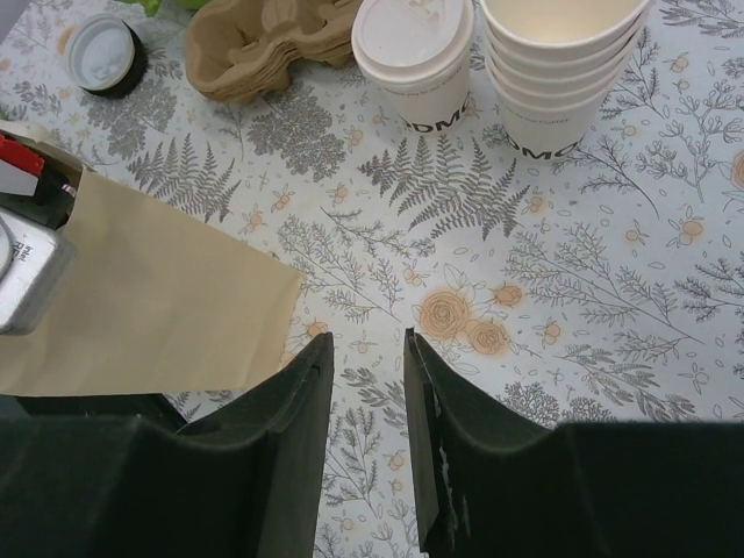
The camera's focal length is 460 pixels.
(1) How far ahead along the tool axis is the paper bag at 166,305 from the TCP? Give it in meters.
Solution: ~0.097m
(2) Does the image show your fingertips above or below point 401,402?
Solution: above
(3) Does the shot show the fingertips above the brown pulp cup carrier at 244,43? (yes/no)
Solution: no
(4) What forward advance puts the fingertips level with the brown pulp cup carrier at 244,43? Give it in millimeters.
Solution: ~420mm
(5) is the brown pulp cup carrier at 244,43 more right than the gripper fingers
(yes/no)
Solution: no
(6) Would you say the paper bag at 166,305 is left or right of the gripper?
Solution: left
